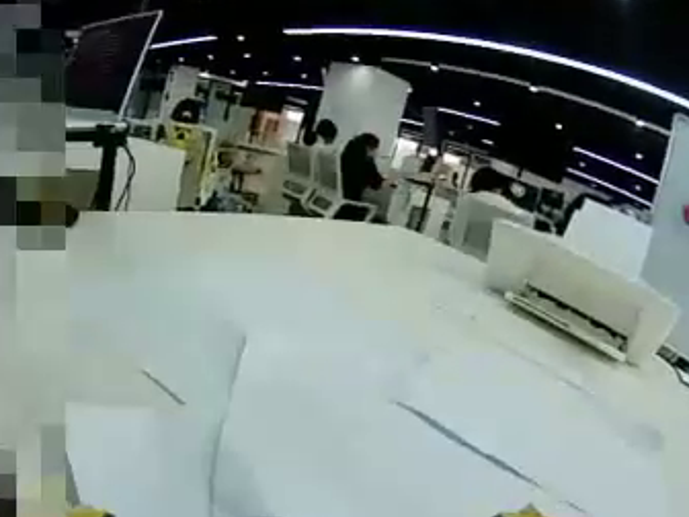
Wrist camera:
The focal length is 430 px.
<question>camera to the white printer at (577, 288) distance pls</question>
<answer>Its depth is about 0.765 m.</answer>
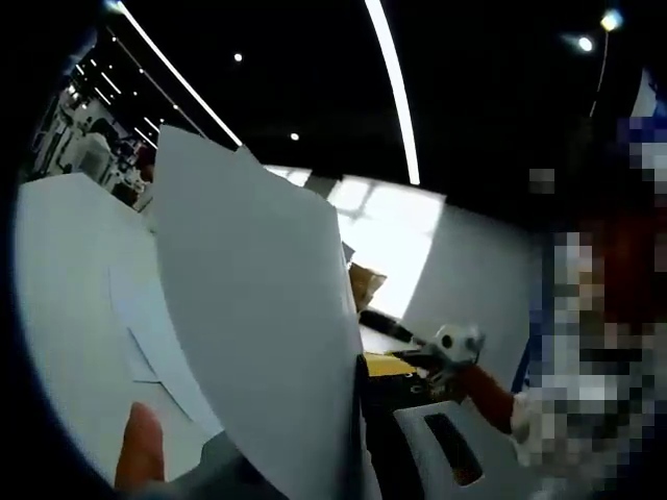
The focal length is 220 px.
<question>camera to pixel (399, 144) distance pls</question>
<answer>Its depth is about 2.556 m.</answer>
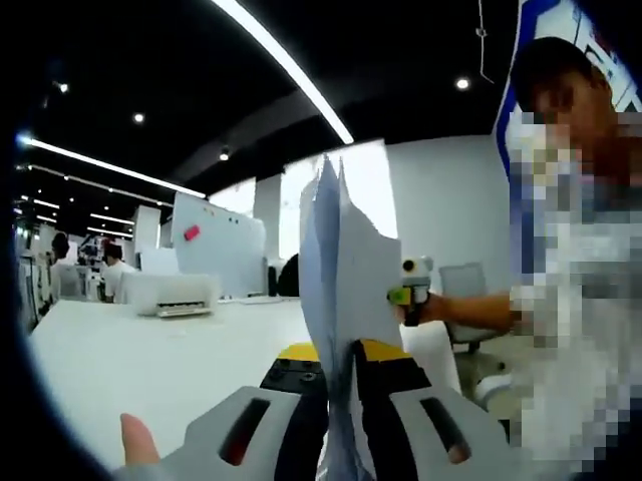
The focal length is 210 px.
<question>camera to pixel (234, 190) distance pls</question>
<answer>Its depth is about 4.005 m.</answer>
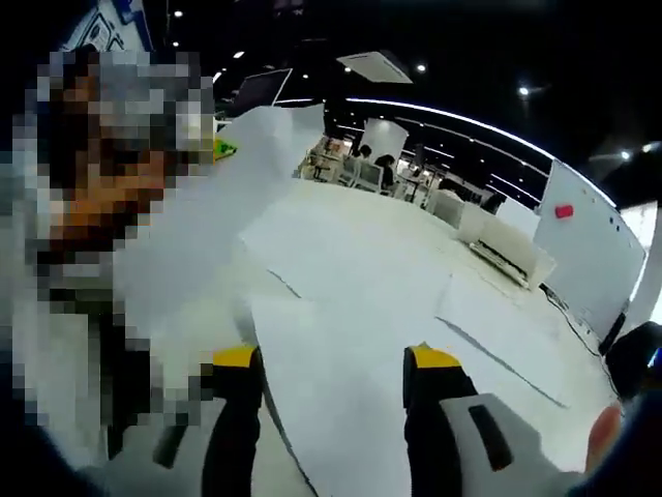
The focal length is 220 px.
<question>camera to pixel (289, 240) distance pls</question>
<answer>Its depth is about 0.268 m.</answer>
